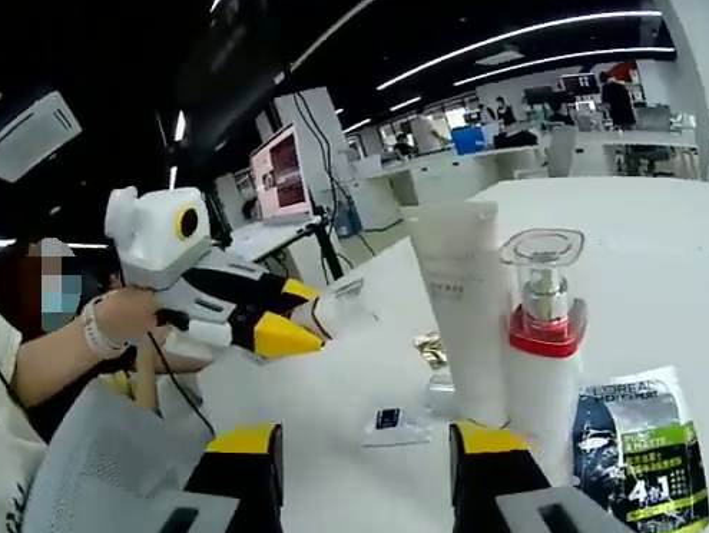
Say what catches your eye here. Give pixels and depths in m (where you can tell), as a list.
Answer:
- green sachet (645, 450)
- small clear sachet (396, 423)
- tube (464, 314): 0.154 m

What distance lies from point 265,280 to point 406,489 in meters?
0.204

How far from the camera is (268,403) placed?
1.132ft

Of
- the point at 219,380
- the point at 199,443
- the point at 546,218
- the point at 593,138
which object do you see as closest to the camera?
the point at 199,443

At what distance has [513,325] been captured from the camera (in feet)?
0.428

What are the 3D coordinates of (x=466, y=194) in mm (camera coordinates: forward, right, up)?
(2565, 1000, 671)

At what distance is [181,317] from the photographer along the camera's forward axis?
19.2 centimetres

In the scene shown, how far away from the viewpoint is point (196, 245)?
229 millimetres

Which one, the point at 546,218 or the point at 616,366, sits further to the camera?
the point at 546,218

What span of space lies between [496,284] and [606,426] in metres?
0.163

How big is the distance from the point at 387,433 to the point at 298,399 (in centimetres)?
13.4

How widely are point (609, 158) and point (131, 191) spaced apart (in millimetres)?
2492

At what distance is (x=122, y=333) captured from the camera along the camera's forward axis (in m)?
0.215

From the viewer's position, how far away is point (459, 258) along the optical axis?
0.145 metres

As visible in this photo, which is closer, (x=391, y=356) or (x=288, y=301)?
(x=288, y=301)

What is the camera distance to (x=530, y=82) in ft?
12.115

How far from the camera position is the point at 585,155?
1.528 m

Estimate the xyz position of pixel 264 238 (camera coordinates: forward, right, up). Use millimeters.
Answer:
(758, -233, 74)
